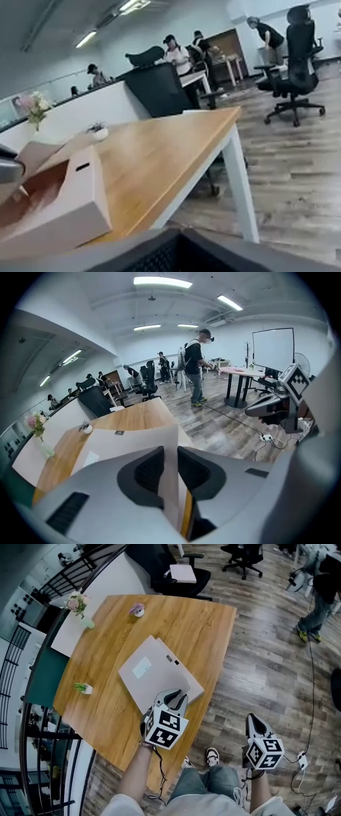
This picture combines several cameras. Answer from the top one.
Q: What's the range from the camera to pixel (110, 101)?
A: Looks like 1.416 m.
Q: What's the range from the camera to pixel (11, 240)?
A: Looks like 0.221 m.
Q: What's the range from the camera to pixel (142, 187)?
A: Looks like 0.360 m.
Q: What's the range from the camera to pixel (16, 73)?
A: Looks like 5.058 m.
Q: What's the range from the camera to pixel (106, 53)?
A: Looks like 6.669 m.
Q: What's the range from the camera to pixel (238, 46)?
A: Looks like 4.900 m.
